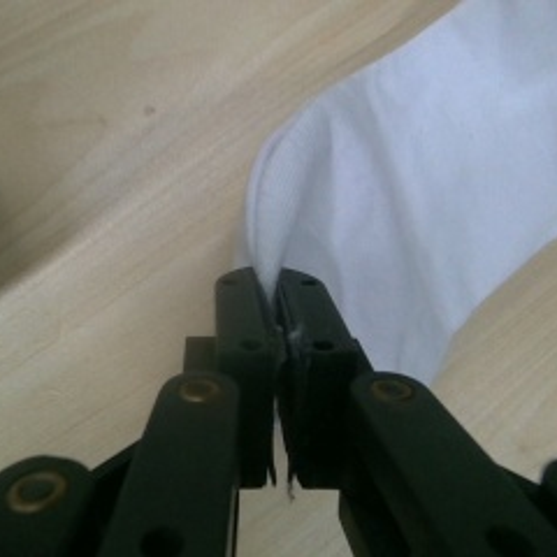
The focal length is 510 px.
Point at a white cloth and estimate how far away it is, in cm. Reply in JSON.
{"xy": [532, 110], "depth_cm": 17.3}
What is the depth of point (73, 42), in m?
0.158
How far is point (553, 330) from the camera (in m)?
0.173
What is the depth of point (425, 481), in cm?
5.5
